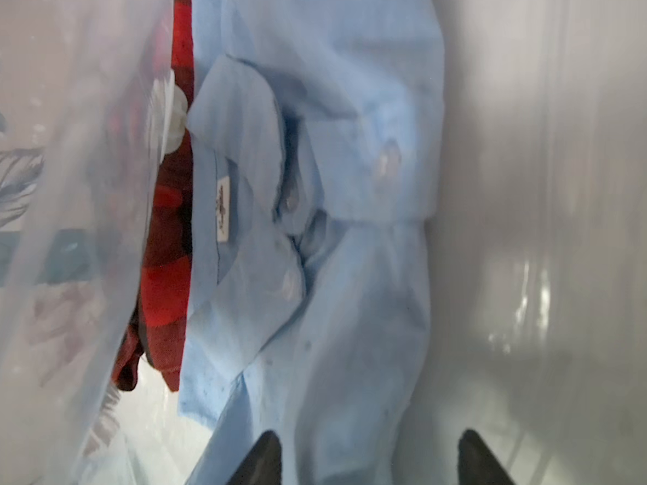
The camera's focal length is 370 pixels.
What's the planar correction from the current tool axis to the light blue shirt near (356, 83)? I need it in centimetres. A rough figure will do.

0cm to the left and 8cm up should do it.

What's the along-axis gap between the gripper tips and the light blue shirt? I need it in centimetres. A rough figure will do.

That'd be 5cm.

